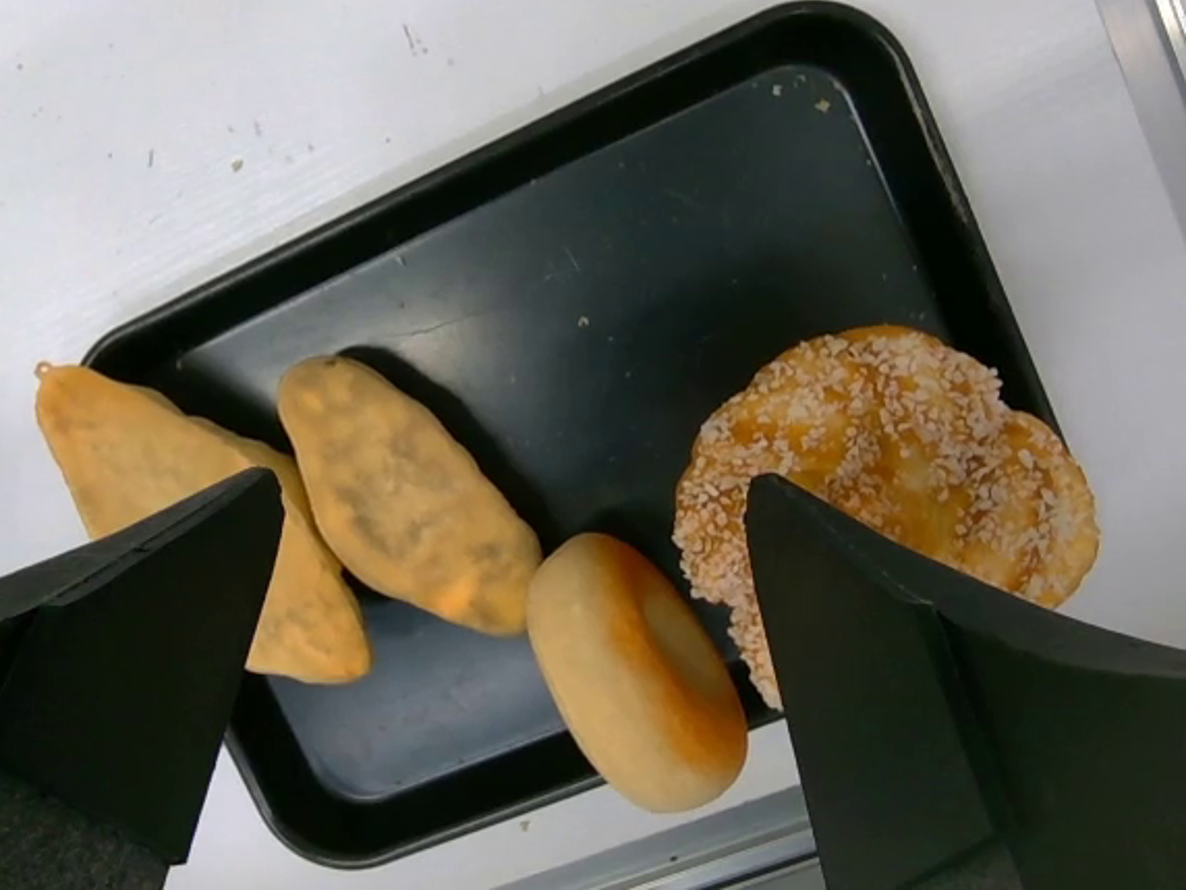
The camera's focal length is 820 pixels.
which nearer the tray seen at x=689, y=247 vs the small round bun seen at x=637, y=673: The small round bun.
length of the small round bun seen at x=637, y=673: 9.6 cm.
